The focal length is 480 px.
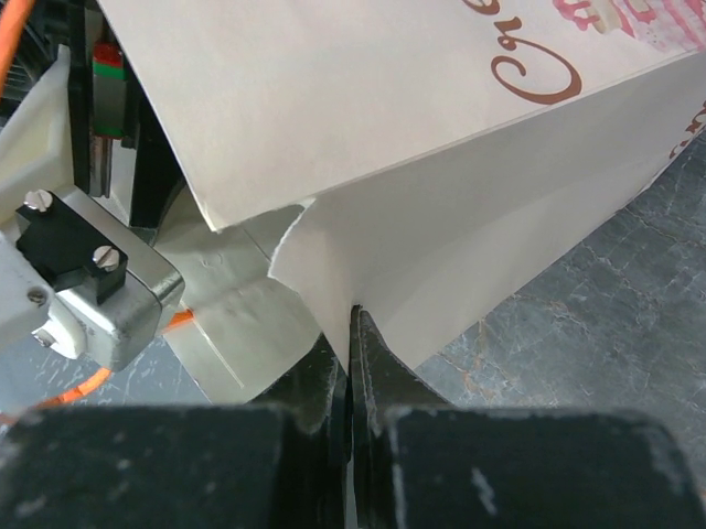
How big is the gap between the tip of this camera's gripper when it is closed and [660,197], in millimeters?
233

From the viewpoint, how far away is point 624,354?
0.947 ft

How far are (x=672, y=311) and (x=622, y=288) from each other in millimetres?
29

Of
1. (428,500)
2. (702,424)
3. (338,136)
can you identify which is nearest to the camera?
(428,500)

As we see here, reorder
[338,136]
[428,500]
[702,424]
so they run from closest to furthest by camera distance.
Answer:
[428,500]
[338,136]
[702,424]

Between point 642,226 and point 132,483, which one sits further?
point 642,226

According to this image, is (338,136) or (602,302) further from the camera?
(602,302)

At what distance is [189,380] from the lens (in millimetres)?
457

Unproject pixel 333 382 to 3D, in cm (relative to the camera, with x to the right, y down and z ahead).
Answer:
(-0.4, 2.2, 8.8)

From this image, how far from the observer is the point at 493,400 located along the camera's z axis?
0.326 metres

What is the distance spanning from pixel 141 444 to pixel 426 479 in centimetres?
1.9

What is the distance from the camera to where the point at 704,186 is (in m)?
0.271

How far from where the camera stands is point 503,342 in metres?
0.323

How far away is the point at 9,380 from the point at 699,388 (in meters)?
0.733

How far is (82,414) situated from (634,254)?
1.041 ft

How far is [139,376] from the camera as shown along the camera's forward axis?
1.607 ft

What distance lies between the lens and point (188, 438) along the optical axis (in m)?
0.032

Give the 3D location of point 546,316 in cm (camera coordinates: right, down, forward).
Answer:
(12.7, 3.4, 31.0)

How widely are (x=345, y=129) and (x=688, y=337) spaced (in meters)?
0.264

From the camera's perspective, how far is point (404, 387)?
86 millimetres

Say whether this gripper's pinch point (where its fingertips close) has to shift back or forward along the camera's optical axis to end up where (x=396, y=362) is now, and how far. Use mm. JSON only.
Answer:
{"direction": "back", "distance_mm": 50}

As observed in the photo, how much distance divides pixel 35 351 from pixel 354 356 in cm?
62.5

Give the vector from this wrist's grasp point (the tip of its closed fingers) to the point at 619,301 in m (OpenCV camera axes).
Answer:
(0.165, 0.005, 0.141)

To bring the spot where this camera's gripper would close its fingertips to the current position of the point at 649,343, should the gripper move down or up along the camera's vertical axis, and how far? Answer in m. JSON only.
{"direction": "down", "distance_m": 0.030}

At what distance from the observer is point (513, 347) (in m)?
0.320

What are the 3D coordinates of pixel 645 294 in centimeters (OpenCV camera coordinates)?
(17.6, 1.8, 28.4)

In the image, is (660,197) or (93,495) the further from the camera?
(660,197)
